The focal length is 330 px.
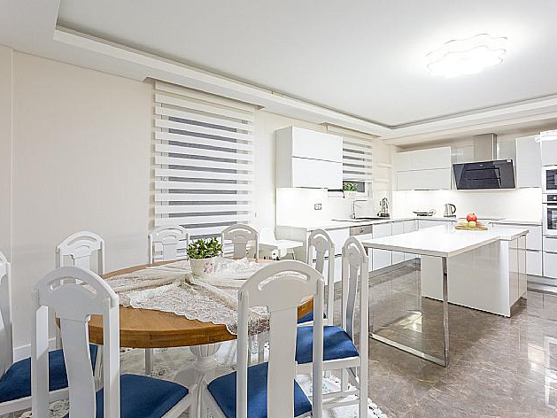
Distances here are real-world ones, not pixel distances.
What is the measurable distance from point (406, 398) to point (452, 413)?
268 millimetres

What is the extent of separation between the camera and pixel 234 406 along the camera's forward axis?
4.28 feet

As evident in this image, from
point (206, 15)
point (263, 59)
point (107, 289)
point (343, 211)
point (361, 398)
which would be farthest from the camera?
point (343, 211)

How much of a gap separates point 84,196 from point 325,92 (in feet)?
9.43

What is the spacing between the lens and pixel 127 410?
49.7 inches

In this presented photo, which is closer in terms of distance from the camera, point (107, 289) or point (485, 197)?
point (107, 289)

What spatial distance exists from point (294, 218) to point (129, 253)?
90.0 inches

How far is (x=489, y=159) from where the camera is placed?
5.35m

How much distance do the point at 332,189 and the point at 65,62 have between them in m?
3.75

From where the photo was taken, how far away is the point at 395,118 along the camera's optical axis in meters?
5.25

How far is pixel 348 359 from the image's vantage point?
173cm

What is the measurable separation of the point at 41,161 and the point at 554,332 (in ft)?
15.6

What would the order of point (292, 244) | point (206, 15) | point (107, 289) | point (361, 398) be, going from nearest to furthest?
point (107, 289)
point (361, 398)
point (206, 15)
point (292, 244)

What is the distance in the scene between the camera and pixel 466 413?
1.91 meters

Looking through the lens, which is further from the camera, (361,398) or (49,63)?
(49,63)

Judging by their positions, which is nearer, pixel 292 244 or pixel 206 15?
pixel 206 15

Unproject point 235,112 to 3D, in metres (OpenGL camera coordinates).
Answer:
(-0.51, 1.15, -3.98)

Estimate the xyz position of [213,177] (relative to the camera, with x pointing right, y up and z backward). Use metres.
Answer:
(-0.73, 0.36, -3.77)

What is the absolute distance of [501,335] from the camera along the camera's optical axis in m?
2.96

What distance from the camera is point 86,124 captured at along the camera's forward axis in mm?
2972

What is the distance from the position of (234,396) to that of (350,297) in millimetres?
913

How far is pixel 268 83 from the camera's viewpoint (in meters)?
3.79

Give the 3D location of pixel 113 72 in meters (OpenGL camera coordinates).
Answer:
(-1.49, 1.24, -3.04)
